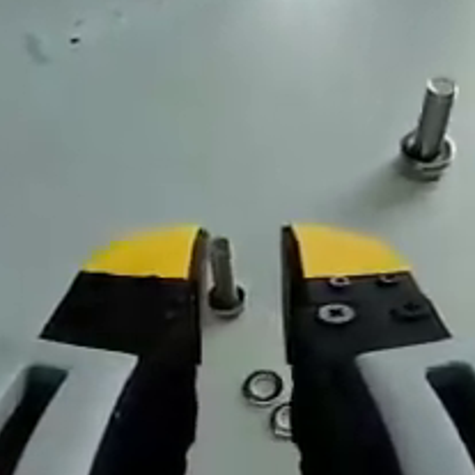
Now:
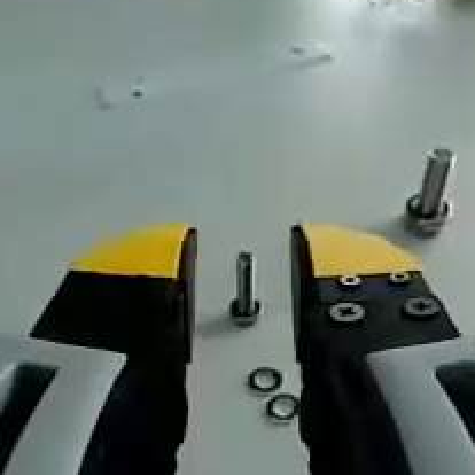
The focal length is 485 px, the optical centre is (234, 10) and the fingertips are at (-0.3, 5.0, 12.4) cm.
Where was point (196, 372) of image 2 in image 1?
[205, 374]
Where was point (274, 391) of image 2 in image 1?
[275, 401]
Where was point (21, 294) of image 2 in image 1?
out of view
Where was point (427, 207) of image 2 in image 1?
[427, 148]
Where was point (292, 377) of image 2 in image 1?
[286, 381]
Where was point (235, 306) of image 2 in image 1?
[214, 296]
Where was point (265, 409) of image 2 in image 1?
[268, 420]
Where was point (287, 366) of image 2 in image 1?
[281, 368]
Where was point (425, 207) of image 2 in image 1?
[424, 148]
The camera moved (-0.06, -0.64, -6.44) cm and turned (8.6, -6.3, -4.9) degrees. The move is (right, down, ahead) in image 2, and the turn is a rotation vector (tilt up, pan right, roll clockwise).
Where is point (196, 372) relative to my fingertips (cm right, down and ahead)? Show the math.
Same point in image 1: (205, 374)
Lens distortion: large, but it has little effect on this depth
Corrected for the turn = (205, 374) rotated by (-8.6, 6.3, 4.9) degrees = (220, 499)
Parallax in y = 499 - 372 = 127 px
Pixels from centre = 499 - 10 = 489 px
Depth = (focal length * move down - pixels from centre * move ahead) / parallax = (485 * (-0.64) - 489 * (-6.44)) / 127 = (-310.4 - (-3149.16)) / 127 = 2838.76 / 127 = 22.4 cm
Right of the camera ~ -2.3 cm
Down from the camera ~ 21.1 cm
Offset = (right, down, depth) - fingertips = (-2.3, 21.1, 22.4) - (-0.3, 5.0, 12.4) = (-2.0, 16.1, 10.0) cm
Is that point where the fingertips would close? no
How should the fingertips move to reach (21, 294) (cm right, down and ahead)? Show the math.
Same point in image 1: out of view, so can't triangulate
Depth ~ 26.8 cm
Right of the camera ~ -14.7 cm
Down from the camera ~ 19.6 cm
Offset = (right, down, depth) - fingertips = (-14.7, 19.6, 26.8) - (-0.3, 5.0, 12.4) = (-14.4, 14.6, 14.4) cm
Is that point where the fingertips would close? no
